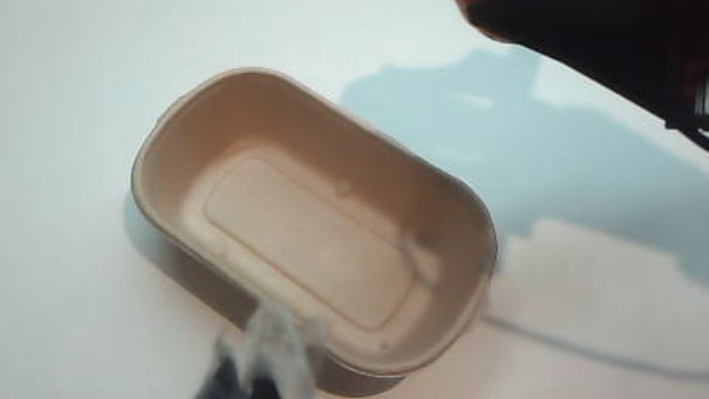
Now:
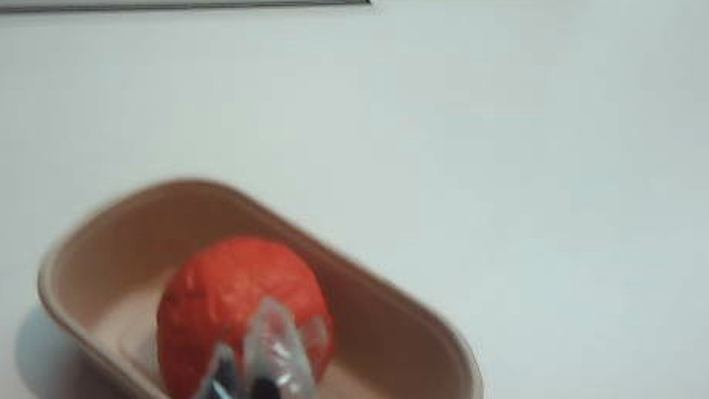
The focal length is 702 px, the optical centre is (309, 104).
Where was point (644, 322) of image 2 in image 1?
[657, 143]
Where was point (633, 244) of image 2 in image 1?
hidden
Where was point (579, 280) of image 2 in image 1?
[601, 107]
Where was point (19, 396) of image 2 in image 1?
[136, 261]
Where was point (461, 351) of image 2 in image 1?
[479, 213]
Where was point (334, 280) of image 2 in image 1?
[372, 153]
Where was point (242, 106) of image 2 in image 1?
out of view
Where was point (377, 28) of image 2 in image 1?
out of view
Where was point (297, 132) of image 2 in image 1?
out of view
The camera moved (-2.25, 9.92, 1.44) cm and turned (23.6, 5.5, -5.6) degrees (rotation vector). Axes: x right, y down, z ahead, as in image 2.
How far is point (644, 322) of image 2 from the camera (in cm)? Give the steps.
Match in image 1: (657, 143)
Lens distortion: small
Without the rotation = (657, 143) rotated by (-23.6, -5.5, 5.6) degrees = (593, 484)
Parallax in y = 484 - 322 = 162 px
Pixels from centre = 484 - 104 = 380 px
Depth = (focal length * move down - pixels from centre * move ahead) / parallax = (702 * 9.92 - 380 * 1.44) / 162 = (6963.84 - 547.2) / 162 = 6416.64 / 162 = 39.6 cm
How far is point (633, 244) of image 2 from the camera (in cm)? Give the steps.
Match in image 1: hidden, so can't triangulate
Estimated depth ~ 44.6 cm
